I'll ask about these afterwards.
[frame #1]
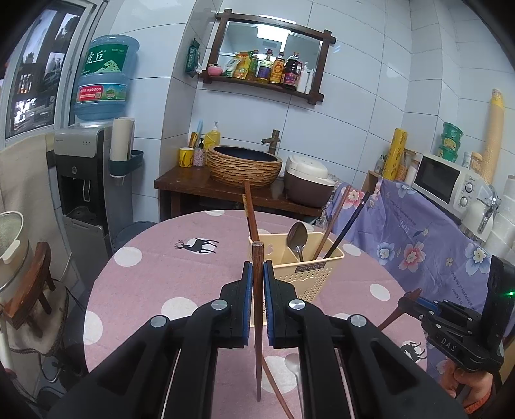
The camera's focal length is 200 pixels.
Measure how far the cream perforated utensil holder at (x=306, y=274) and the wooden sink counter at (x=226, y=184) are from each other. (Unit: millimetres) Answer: 715 mm.
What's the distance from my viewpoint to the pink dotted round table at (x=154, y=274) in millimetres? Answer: 356 mm.
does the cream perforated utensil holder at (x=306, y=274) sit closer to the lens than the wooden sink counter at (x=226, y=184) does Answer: Yes.
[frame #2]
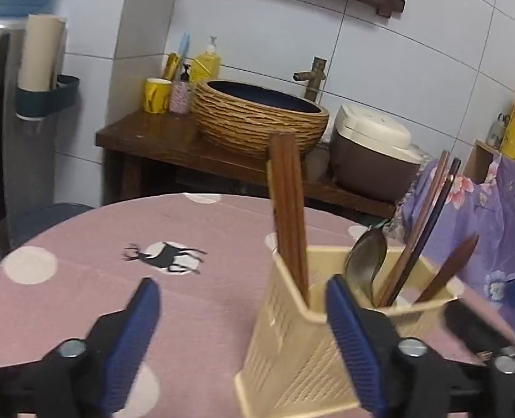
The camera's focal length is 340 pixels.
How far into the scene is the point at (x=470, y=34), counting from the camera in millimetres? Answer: 992 mm.
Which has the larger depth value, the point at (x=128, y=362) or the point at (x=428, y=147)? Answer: The point at (x=428, y=147).
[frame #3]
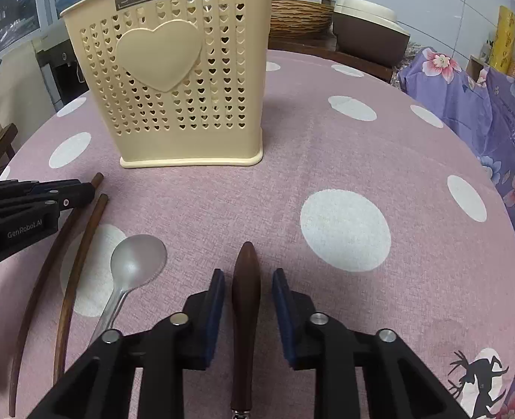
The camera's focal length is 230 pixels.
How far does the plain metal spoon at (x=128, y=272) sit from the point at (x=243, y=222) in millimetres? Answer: 82 mm.
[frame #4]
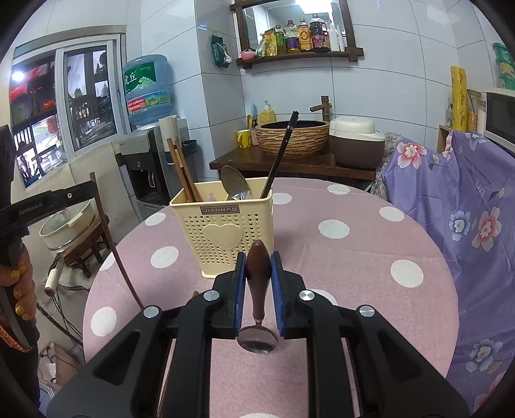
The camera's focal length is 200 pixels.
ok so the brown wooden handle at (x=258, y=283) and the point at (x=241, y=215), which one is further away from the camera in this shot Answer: The point at (x=241, y=215).
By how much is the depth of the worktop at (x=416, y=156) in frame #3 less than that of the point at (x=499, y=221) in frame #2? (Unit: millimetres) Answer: 644 mm.
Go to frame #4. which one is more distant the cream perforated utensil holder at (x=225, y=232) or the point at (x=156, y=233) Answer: The point at (x=156, y=233).
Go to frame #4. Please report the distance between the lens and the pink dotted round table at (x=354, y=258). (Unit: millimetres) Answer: 328 mm.
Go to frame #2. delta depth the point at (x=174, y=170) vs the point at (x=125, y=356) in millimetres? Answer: 925 mm.
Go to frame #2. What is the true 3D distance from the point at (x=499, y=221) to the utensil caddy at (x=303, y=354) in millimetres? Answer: 976 mm.
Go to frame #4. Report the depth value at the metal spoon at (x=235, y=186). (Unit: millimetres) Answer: 297 mm.
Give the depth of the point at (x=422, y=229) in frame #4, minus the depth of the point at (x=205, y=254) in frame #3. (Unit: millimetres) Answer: 211 mm.
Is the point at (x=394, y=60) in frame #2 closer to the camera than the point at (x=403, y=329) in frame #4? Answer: No.
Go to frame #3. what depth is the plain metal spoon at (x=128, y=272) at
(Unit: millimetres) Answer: 124 mm.
